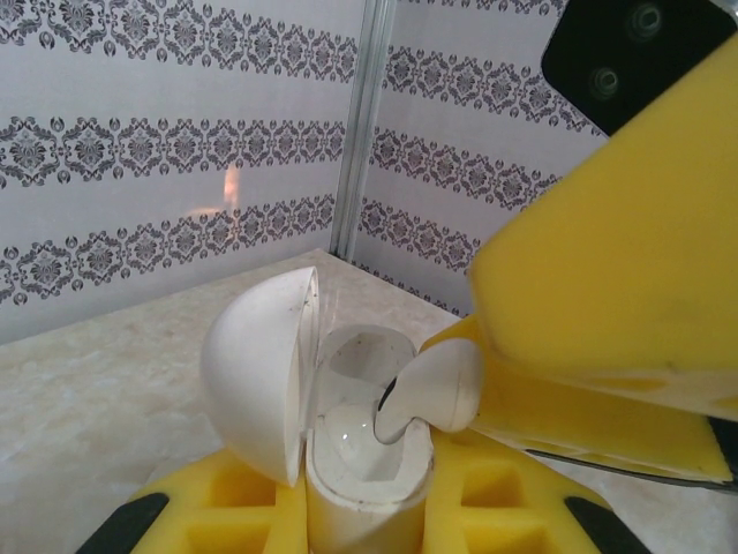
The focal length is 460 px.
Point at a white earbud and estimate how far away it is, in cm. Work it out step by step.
Position in the image: (436, 389)
Endpoints: (387, 396), (480, 381)
Size in the image = sqrt((480 - 387)**2 + (396 - 381)**2) = 94 px
True size ~ 1.5 cm
Depth = focal length * true size / size in the image = 460 * 1.5 / 94 = 7.3 cm
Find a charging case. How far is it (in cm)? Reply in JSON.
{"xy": [360, 463], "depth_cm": 6.9}
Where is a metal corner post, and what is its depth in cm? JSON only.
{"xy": [360, 126], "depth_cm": 82.4}
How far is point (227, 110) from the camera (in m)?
0.63
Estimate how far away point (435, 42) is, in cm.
72.0
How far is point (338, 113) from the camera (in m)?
0.80
